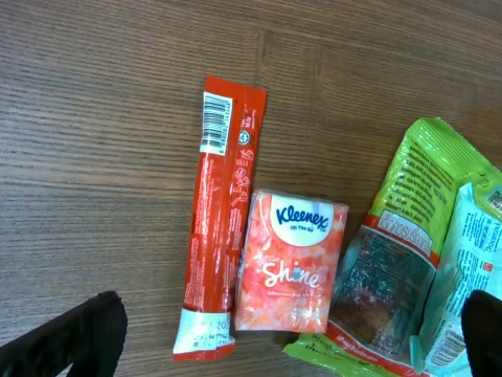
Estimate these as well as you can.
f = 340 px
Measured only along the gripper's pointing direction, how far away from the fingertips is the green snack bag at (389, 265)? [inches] 3.7 in.
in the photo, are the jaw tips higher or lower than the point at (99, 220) Lower.
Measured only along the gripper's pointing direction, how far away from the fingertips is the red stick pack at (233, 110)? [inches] 4.6 in.
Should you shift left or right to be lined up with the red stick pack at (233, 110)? Left.
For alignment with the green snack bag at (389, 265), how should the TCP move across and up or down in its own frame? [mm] Right 58 mm, down 60 mm.
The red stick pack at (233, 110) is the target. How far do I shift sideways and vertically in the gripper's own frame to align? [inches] Left 1.3 in, up 1.1 in.
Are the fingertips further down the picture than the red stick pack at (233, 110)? Yes.
